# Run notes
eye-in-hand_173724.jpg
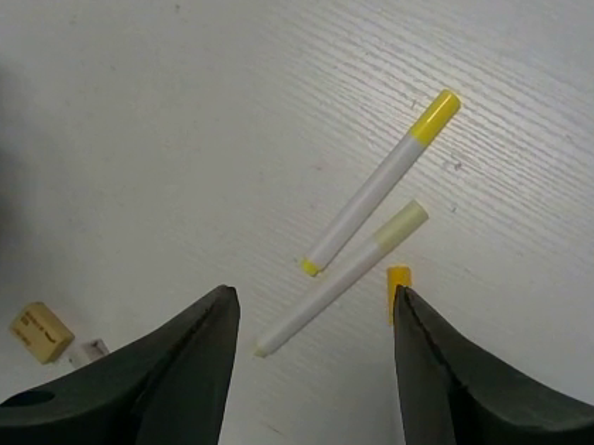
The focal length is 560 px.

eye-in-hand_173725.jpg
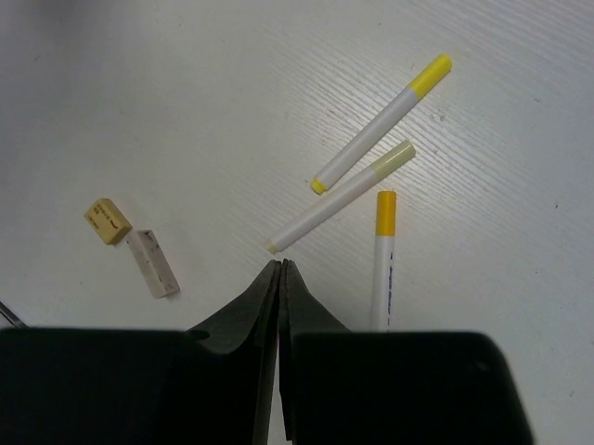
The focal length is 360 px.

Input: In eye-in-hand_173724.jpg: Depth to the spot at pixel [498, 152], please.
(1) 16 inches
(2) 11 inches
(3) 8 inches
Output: (2)
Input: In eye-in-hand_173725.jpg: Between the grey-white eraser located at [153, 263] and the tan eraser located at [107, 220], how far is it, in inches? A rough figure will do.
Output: 2 inches
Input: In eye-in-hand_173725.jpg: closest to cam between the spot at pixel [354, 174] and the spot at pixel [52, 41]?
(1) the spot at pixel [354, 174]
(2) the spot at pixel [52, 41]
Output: (1)
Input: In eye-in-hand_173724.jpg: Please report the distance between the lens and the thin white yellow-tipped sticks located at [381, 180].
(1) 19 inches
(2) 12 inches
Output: (2)
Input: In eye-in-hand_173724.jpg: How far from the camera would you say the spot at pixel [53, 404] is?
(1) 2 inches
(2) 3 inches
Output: (2)
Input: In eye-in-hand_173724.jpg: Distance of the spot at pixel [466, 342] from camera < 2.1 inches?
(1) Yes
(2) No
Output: (2)
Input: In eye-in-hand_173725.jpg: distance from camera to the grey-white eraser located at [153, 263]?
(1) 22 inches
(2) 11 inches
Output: (2)
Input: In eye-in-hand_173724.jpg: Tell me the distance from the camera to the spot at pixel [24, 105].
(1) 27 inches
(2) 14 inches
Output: (2)
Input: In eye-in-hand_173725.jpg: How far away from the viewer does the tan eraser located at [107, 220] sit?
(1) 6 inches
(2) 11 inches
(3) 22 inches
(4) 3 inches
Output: (2)
